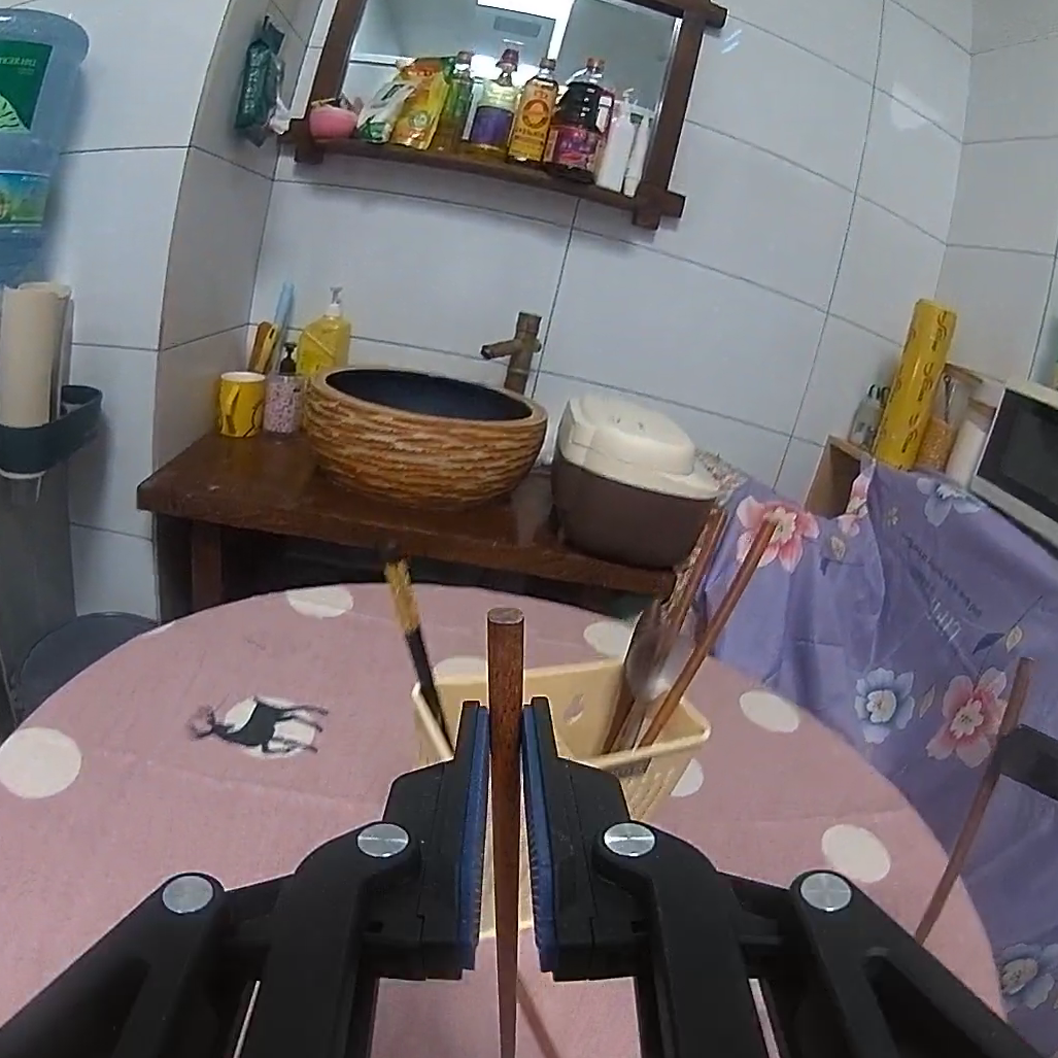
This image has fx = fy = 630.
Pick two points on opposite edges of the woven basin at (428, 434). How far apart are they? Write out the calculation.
Physical size ≈ 35.5 cm
Edges: (301, 418), (533, 462)
Size in the image = sqrt((533 - 301)^2 + (462 - 418)^2) = 236 px
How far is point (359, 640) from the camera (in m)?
0.59
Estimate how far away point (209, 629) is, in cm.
54.1
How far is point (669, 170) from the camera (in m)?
1.03
